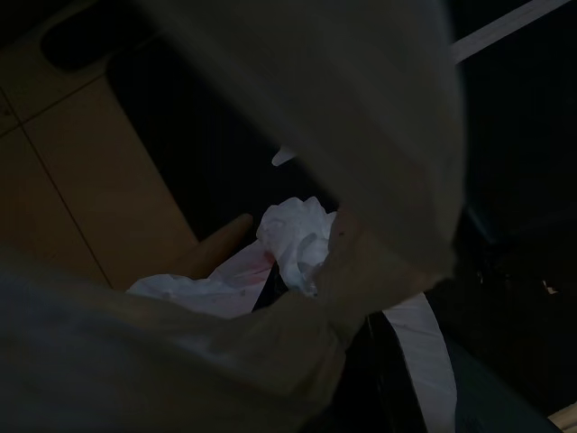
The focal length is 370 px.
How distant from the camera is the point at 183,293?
0.391 ft

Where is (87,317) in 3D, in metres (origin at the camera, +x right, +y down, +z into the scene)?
(-0.055, 0.028, 0.098)

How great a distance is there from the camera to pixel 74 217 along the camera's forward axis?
2.221 feet

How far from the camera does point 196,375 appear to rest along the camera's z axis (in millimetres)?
76

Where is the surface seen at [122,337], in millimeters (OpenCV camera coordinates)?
(-42, 30, 90)

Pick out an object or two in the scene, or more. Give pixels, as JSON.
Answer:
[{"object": "white plastic bag", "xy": [294, 236]}]

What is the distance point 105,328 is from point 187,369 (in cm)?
3.1

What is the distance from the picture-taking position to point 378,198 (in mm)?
108

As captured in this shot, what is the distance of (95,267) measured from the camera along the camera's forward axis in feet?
2.19

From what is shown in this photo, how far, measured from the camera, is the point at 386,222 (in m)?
0.10

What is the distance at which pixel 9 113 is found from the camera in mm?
663

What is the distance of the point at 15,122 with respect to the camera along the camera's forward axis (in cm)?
66.2
